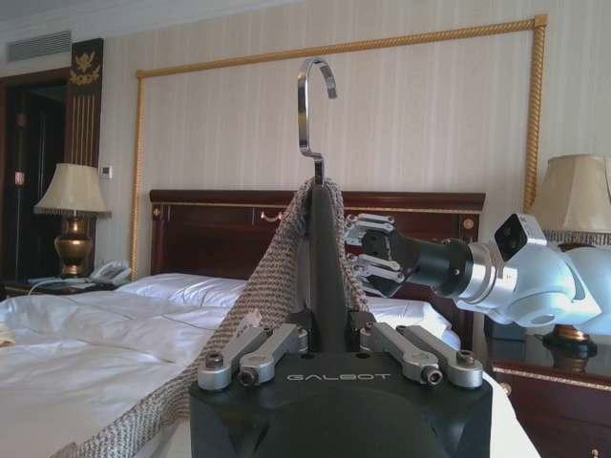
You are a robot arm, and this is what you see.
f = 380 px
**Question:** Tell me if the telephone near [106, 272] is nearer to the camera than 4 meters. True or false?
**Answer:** true

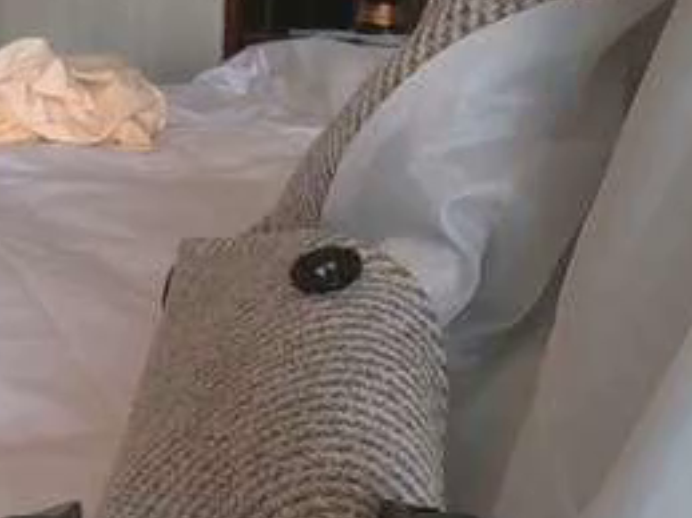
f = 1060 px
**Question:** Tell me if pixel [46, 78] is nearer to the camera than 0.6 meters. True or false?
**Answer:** false

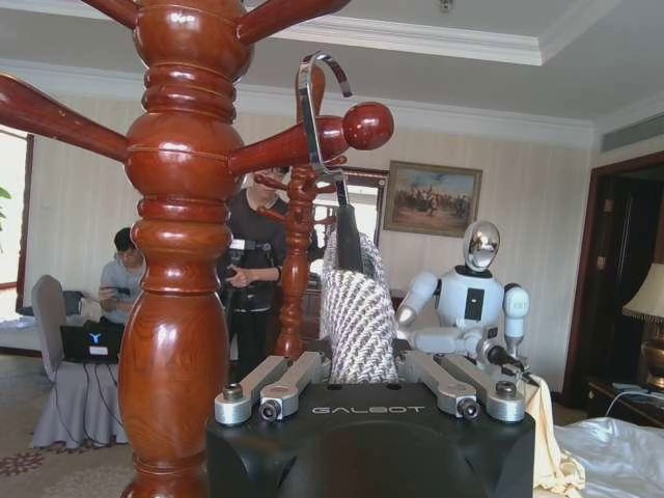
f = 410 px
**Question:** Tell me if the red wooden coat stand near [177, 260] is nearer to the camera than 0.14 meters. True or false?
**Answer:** false

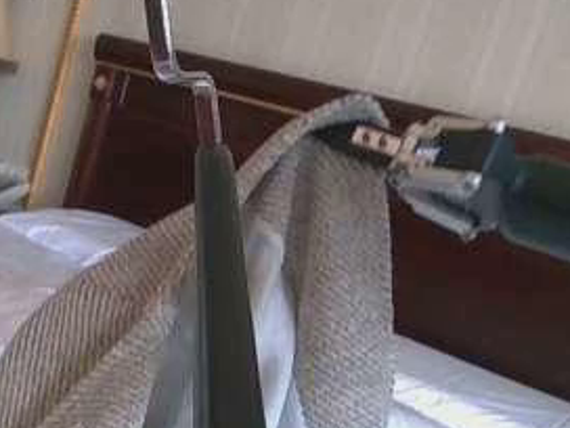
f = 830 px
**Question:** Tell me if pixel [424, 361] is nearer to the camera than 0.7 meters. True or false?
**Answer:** false

